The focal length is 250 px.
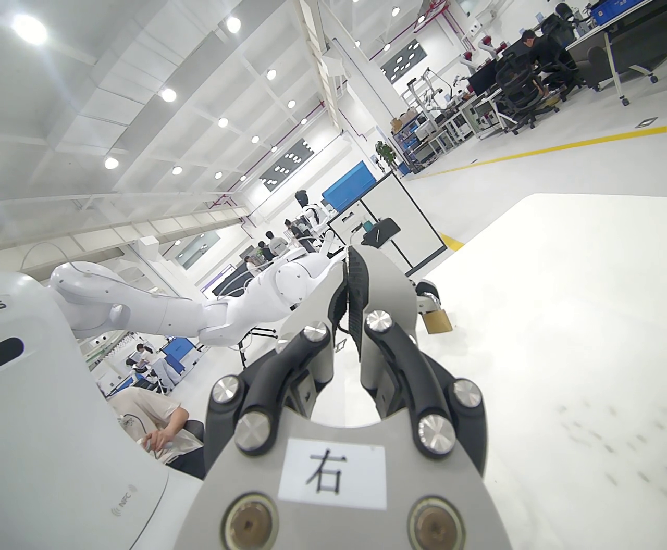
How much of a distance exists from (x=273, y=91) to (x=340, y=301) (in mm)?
6019

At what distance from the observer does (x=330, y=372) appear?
9.2 centimetres

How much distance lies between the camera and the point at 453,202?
333.0cm

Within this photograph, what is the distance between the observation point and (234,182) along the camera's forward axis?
6.217 meters

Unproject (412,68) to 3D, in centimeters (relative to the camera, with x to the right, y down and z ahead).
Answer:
(179.7, -465.6, 583.0)

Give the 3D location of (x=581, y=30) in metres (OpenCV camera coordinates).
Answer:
(2.926, -2.784, 2.591)

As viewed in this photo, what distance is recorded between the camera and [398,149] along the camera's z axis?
5775 millimetres

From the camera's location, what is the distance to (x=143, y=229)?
4.857 m

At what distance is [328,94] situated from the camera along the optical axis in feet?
18.070

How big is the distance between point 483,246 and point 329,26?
5369 mm

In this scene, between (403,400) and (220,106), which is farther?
(220,106)

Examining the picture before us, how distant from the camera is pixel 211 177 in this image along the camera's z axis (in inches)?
225.86

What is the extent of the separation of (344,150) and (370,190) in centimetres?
446.0

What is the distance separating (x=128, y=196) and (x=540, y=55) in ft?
22.695

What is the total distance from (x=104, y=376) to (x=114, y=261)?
6.863 ft

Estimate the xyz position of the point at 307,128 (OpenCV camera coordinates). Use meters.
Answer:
(-0.741, -3.352, 6.209)

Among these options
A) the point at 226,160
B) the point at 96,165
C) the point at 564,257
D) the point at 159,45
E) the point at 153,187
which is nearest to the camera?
the point at 564,257

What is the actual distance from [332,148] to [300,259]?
633.2 centimetres

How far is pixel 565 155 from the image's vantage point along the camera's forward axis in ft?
7.150

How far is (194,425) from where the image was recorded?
1245 mm

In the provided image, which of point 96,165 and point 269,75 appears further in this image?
point 269,75

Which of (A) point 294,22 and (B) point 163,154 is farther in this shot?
(B) point 163,154

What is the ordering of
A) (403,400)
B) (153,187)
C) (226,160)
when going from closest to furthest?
1. (403,400)
2. (153,187)
3. (226,160)
